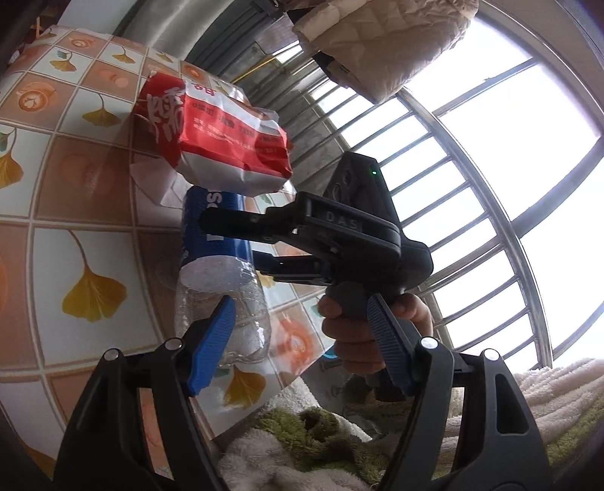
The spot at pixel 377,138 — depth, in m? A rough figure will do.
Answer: 1.03 m
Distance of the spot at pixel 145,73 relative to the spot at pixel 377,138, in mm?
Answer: 1032 mm
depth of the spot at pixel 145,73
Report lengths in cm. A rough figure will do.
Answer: 24 cm
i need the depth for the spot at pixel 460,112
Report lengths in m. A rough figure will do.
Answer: 0.96 m
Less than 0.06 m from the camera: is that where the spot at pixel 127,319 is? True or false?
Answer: False
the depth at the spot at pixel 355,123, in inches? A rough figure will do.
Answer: 43 in
